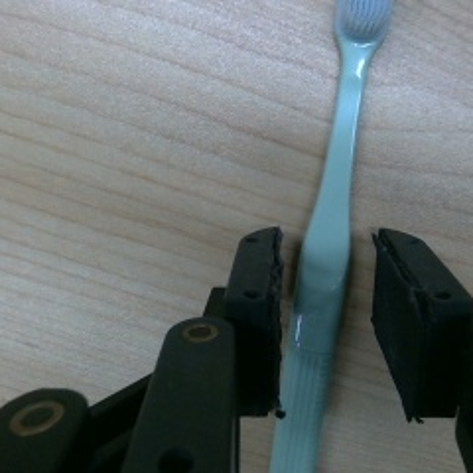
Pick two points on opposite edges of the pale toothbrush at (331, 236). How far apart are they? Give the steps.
Actual span ≈ 1.1 cm
Edges: (306, 232), (349, 239)
Span in the image = √((349 - 306)² + (239 - 232)²) = 44 px
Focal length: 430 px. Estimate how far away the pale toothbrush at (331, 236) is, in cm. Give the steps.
Distance = focal length · actual span / span in the image = 430 · 1.1 / 44 = 10.8 cm
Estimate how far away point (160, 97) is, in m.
0.105
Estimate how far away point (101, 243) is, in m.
0.113
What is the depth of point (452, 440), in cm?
11.9
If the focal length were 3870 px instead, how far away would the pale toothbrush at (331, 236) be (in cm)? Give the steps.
Distance = focal length · actual span / span in the image = 3870 · 1.1 / 44 = 96.8 cm
